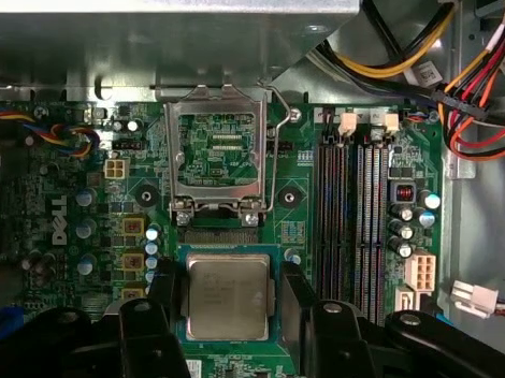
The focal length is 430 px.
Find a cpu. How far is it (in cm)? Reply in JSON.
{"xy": [229, 297], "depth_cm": 15.4}
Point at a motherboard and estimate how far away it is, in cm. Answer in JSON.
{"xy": [85, 231], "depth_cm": 21.9}
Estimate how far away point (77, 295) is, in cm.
22.8
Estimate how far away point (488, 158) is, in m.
0.211
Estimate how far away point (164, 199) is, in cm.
22.6
